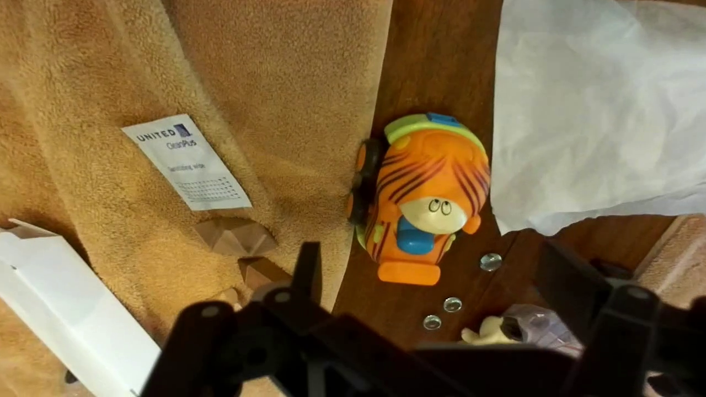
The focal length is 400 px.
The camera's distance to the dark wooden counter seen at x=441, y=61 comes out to 0.27 m.
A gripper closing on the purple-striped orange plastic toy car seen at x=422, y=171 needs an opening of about 0.10 m.
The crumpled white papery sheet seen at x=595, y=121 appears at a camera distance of 0.29 m.
